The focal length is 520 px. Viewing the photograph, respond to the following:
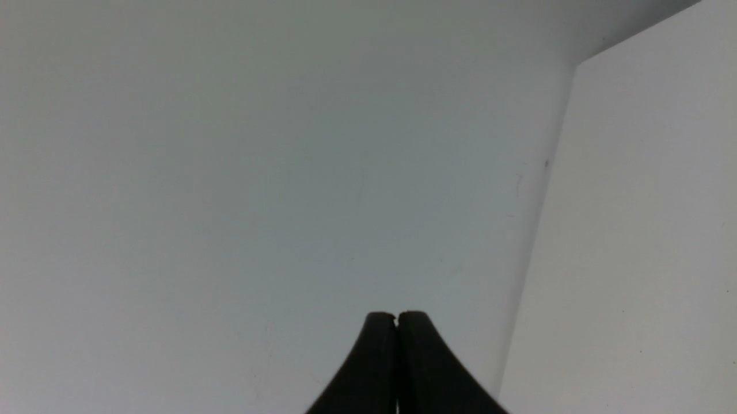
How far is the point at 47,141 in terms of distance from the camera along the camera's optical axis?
0.526 meters

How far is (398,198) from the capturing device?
0.583m

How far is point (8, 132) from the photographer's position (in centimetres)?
51.8

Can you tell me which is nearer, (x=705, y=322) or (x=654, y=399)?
(x=705, y=322)

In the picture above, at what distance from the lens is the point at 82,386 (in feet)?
1.798

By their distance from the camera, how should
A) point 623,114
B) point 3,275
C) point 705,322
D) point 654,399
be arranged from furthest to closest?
point 3,275 → point 623,114 → point 654,399 → point 705,322

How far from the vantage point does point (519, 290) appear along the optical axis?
1.989 feet

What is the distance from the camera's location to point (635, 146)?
43.0 cm

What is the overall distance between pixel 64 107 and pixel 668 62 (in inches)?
21.79

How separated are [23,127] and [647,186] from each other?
57.5cm

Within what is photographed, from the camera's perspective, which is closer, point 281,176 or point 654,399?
point 654,399

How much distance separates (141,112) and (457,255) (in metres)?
0.368

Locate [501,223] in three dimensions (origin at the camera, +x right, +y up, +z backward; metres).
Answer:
(0.139, -0.009, -0.598)

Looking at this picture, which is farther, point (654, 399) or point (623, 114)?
point (623, 114)

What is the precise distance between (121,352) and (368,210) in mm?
300

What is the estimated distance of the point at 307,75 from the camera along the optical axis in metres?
0.552

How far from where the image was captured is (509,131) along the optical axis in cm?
59.0

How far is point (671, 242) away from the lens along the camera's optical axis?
0.359 m

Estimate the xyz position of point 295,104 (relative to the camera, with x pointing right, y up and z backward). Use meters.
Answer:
(-0.090, 0.119, -0.553)

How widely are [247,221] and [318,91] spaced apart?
15.9 centimetres

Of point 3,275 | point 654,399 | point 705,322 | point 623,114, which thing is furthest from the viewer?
point 3,275

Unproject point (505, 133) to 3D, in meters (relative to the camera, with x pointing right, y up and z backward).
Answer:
(0.142, 0.094, -0.590)

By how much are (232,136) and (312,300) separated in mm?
197
